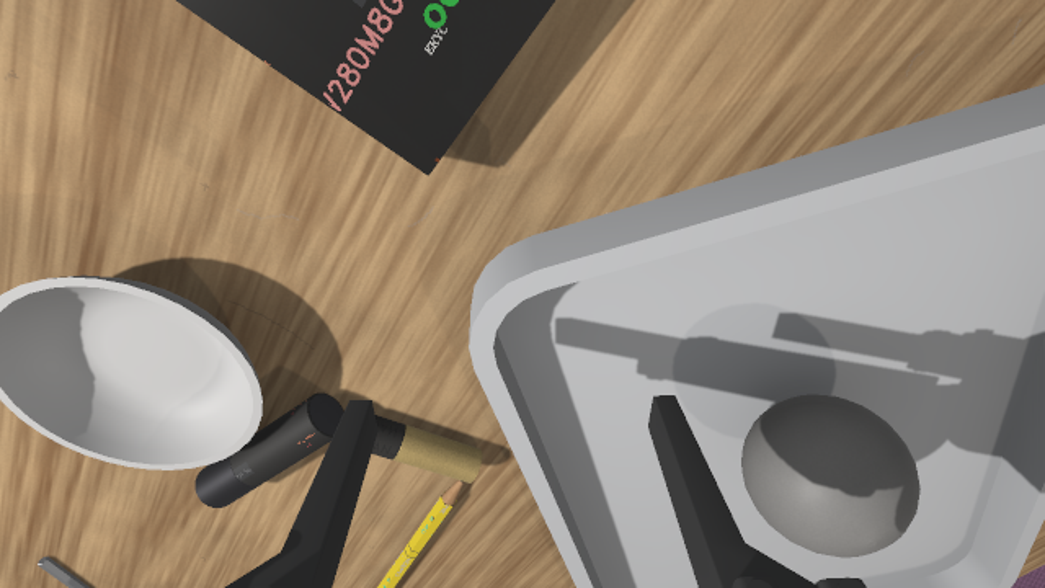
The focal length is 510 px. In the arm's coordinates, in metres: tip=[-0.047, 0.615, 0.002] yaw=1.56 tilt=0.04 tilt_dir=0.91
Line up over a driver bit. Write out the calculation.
Driver bit: at (61, 574)
Where the gripper would land: (506, 294)
Error right in the image: about -0.216 m
Error up in the image: about -0.154 m
Image right, in the arm's axes = (cos(yaw), sin(yaw)) = (cos(1.56), sin(1.56)) = (0.011, 1.000)
Image up, in the arm's axes = (-sin(yaw), cos(yaw)) = (-1.000, 0.011)
Move = error right * image right + error up * image up = -0.216 * (0.011, 1.000) + (-0.154) * (-1.000, 0.011) = (0.152, -0.218) m
Target = tip + move = (-0.047, 0.615) + (0.152, -0.218) = (0.105, 0.397) m
Length of the move = sqrt(0.152^2 + (-0.218)^2) = 0.266 m
Already lined up (within 0.02 m)? 0.266 >= 0.02, so no
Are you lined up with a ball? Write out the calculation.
Ball: at (830, 476)
Where the gripper would land: (506, 294)
Error right in the image: about 0.104 m
Error up in the image: about -0.046 m
Image right, in the arm's axes = (cos(yaw), sin(yaw)) = (cos(1.56), sin(1.56)) = (0.011, 1.000)
Image up, in the arm's axes = (-sin(yaw), cos(yaw)) = (-1.000, 0.011)
Move = error right * image right + error up * image up = 0.104 * (0.011, 1.000) + (-0.046) * (-1.000, 0.011) = (0.047, 0.103) m
Target = tip + move = (-0.047, 0.615) + (0.047, 0.103) = (0.000, 0.718) m
Length of the move = sqrt(0.047^2 + 0.103^2) = 0.113 m
Lined up (within 0.02 m)? 0.113 >= 0.02, so no
